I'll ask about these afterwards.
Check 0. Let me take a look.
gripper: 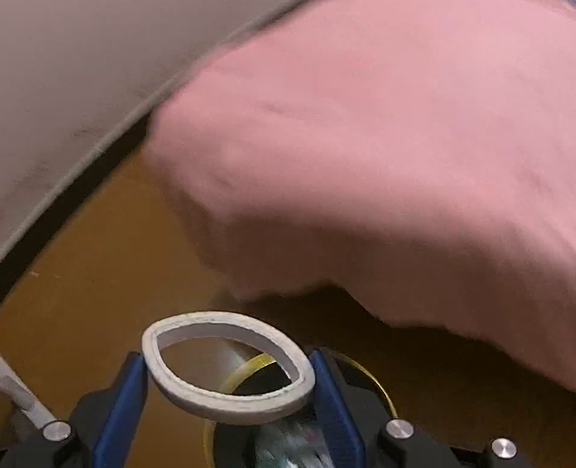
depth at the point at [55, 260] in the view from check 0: 91.1 centimeters
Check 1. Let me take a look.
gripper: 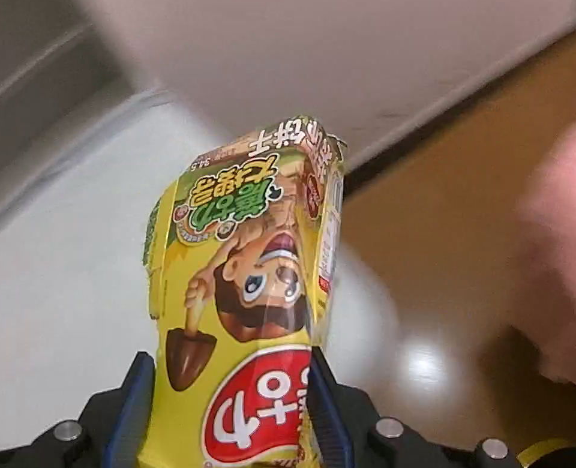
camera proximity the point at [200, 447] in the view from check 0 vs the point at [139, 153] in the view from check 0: the point at [200, 447] in the view from check 0
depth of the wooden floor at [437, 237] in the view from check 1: 94.3 centimeters
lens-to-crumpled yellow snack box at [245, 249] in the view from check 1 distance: 12.3 centimeters
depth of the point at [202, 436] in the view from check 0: 62.0 centimeters
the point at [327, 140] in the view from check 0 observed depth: 45.4 centimeters
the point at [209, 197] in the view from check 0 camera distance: 47.8 centimeters
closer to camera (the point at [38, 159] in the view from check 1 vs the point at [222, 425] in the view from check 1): the point at [222, 425] in the view from check 1
